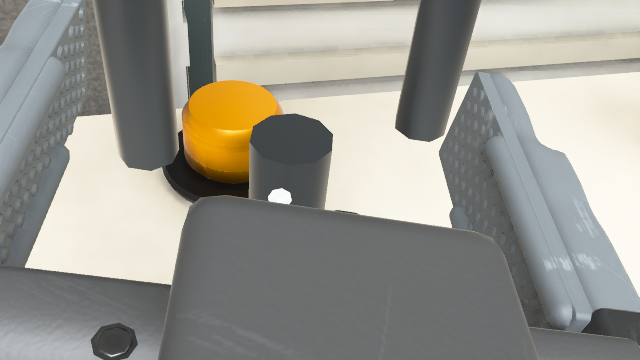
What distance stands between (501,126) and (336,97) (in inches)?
15.18

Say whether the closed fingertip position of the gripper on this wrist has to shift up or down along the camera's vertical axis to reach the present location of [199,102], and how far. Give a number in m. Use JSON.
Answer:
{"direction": "up", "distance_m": 0.026}

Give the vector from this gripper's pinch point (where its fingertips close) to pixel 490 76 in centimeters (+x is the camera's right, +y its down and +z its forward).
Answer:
(5.3, -0.1, -0.2)

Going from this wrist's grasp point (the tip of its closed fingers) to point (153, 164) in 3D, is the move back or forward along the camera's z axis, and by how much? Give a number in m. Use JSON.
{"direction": "forward", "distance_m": 0.064}

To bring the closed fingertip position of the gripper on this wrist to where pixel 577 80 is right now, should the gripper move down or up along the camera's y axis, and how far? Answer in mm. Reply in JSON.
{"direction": "up", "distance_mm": 68}

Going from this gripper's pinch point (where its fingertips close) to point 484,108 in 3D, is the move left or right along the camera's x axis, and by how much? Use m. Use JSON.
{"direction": "right", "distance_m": 0.049}

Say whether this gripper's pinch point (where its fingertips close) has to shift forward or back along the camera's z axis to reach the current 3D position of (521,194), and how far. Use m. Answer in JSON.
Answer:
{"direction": "back", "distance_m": 0.034}

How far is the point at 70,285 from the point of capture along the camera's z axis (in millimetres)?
70

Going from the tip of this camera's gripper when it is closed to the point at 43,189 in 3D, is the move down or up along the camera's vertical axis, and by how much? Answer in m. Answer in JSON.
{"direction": "down", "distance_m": 0.027}

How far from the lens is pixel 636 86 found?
57.6cm

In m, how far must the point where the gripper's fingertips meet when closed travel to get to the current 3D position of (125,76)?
0.066

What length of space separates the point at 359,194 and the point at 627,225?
0.190m

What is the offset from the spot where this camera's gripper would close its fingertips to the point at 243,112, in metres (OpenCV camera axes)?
(-0.040, -0.019, 0.243)

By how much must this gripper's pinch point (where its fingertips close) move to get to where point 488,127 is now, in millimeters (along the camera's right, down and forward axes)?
(49, 13, -13)

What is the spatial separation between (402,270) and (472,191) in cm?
9.7

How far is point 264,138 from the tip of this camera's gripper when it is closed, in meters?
0.087

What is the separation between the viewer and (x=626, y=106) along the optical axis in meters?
0.548

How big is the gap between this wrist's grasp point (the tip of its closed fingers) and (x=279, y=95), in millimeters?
687

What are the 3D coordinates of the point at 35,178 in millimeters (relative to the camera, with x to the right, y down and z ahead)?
(-55, 0, 119)

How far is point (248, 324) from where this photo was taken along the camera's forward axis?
0.046m
